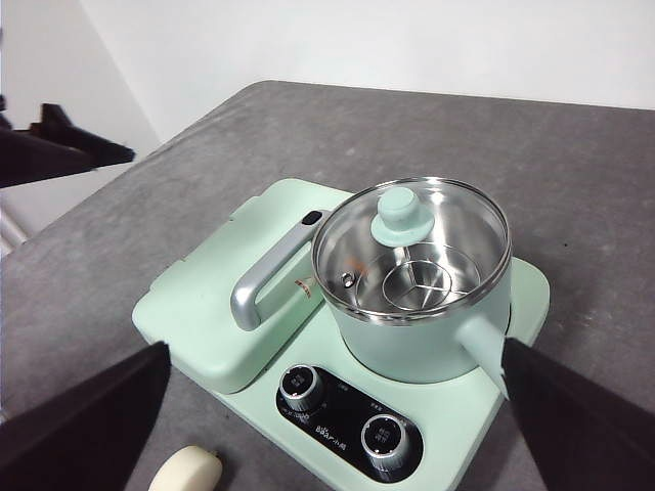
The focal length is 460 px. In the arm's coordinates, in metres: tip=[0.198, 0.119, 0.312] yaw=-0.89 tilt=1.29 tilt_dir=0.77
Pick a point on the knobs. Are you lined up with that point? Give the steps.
Knobs: pixel (301, 387)
Where the gripper would land if lowered straight down: below the picture
Offset right in the picture ≈ -0.087 m
Offset up in the picture ≈ 0.142 m
Picture right, in the arm's axes = (cos(yaw), sin(yaw)) = (cos(-0.89), sin(-0.89)) = (0.629, -0.777)
Picture up, in the arm's axes = (-sin(yaw), cos(yaw)) = (0.777, 0.629)
Move = offset right × picture right + offset up × picture up = -0.087 × (0.629, -0.777) + 0.142 × (0.777, 0.629) = (0.056, 0.157) m
New position = tip + move = (0.198, 0.119) + (0.056, 0.157) = (0.254, 0.276) m
Distance to move = √(0.056² + 0.157²) = 0.167 m
Lined up (within 0.02 m)? 0.167 ≥ 0.02, so no
